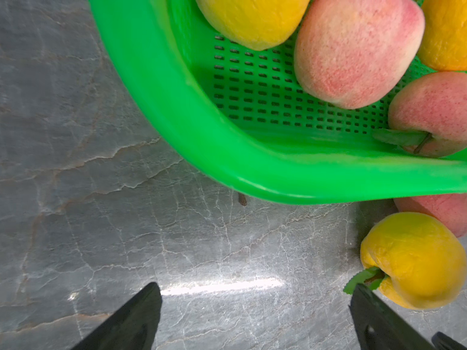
how far is the pink peach at 448,210 away from the gripper tips
[A] 8 inches
[B] 3 inches
[C] 5 inches
A

